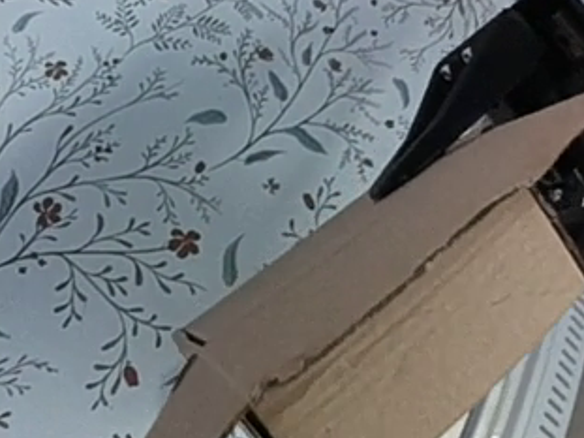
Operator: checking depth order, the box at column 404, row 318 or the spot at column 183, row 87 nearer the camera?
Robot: the box at column 404, row 318
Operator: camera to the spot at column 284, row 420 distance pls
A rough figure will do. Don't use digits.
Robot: six inches
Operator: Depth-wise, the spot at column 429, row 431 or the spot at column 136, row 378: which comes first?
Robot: the spot at column 429, row 431
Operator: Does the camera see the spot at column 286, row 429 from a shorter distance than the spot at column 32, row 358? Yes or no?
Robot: yes
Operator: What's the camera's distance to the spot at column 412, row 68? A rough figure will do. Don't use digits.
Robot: nineteen inches
